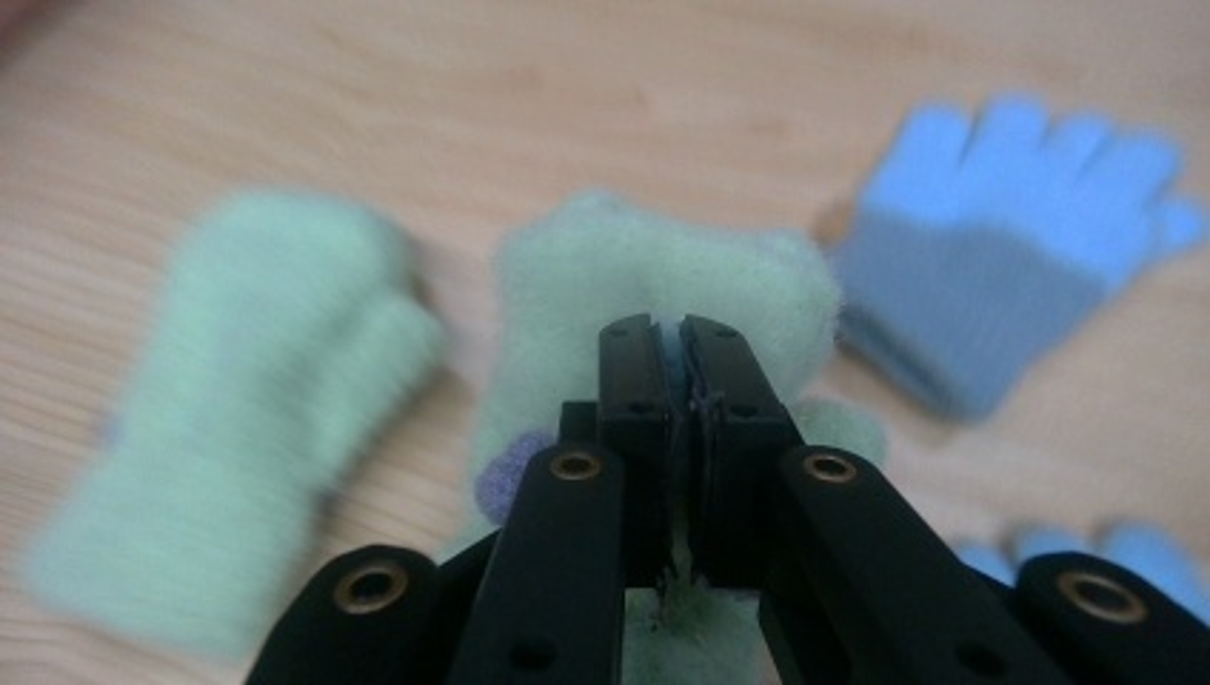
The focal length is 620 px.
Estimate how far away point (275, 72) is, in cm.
23.3
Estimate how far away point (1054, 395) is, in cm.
16.5
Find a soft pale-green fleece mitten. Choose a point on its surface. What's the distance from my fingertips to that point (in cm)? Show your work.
Where the fingertips would meet: pixel (653, 378), depth: about 11.2 cm
Soft pale-green fleece mitten: pixel (295, 341), depth: about 14.7 cm
Ahead = object depth - fingertip depth = 14.7 - 11.2 = 3.5 cm
Right of the fingertips: about -8.2 cm
Down from the fingertips: about -0.7 cm
Total distance = sqrt(ahead^2 + right^2 + down^2) = sqrt(3.5^2 + (-8.2)^2 + (-0.7)^2) = 8.9 cm
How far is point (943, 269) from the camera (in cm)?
16.8
